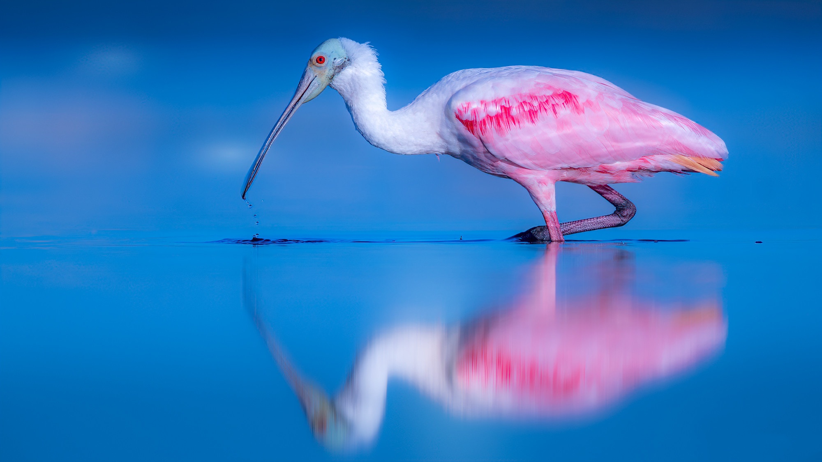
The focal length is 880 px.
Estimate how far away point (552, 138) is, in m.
1.051
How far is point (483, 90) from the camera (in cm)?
103.6
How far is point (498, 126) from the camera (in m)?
1.033
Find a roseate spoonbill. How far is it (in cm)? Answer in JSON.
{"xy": [515, 130], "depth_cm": 104.0}
